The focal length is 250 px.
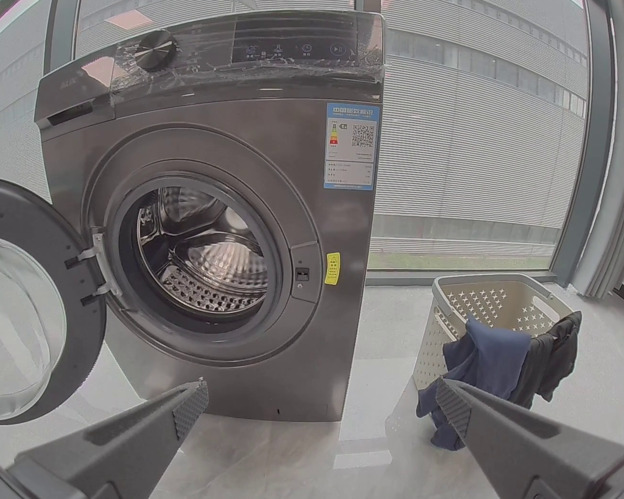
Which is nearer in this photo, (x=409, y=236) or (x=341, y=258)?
(x=341, y=258)

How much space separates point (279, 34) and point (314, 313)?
0.409 m

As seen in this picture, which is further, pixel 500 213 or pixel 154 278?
pixel 500 213

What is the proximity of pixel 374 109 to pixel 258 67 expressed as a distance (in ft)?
0.495

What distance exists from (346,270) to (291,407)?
0.399 m

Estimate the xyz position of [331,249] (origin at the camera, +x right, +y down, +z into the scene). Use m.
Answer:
(0.028, -0.001, 0.363)

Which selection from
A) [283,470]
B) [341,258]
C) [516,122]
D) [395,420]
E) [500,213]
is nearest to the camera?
[341,258]

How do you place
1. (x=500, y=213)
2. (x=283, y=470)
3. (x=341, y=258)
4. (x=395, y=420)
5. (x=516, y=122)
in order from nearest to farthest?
(x=341, y=258)
(x=283, y=470)
(x=395, y=420)
(x=516, y=122)
(x=500, y=213)

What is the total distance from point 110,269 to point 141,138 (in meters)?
0.263

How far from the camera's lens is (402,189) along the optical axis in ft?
3.652

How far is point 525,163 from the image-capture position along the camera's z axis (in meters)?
1.038

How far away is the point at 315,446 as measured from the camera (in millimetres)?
516

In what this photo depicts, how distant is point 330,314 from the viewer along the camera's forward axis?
0.411 m

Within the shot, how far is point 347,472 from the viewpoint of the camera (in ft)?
1.486

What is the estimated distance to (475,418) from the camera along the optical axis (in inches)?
2.54

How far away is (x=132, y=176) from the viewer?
1.084 ft

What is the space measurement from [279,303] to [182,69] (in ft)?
1.234

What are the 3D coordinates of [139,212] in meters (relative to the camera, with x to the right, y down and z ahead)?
(-0.333, -0.075, 0.421)

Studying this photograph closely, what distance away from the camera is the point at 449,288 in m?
0.621

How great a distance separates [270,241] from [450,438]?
59.6 centimetres

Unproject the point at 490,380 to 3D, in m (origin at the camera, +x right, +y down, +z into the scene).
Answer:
(0.337, 0.246, 0.368)

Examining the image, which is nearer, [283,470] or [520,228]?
[283,470]

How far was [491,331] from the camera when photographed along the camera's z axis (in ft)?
1.279
